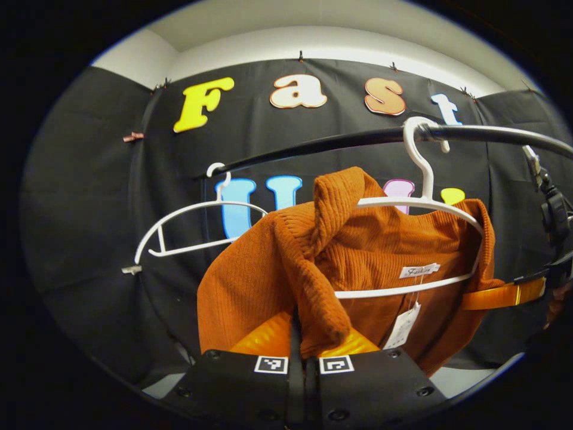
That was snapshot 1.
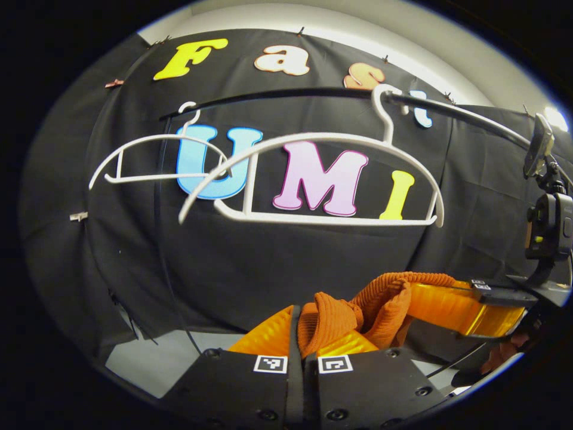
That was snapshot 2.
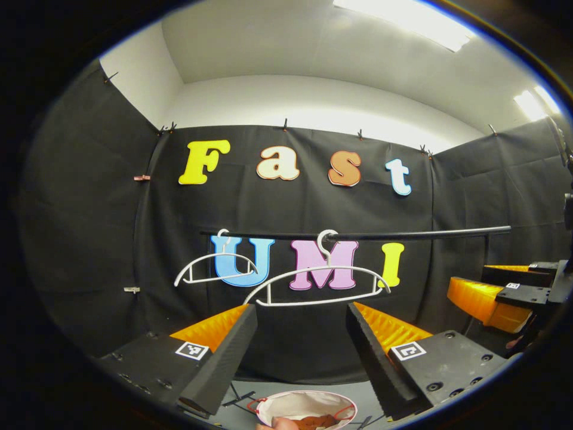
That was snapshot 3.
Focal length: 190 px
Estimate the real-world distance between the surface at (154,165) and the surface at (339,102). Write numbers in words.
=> one hundred seventy-one centimetres
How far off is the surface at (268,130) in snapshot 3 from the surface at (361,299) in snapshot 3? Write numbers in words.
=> one hundred thirty centimetres
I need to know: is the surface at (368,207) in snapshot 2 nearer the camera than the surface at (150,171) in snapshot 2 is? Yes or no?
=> no
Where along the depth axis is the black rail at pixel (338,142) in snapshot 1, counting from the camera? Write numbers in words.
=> twenty centimetres
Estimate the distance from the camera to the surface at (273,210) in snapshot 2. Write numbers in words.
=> seventy-three centimetres
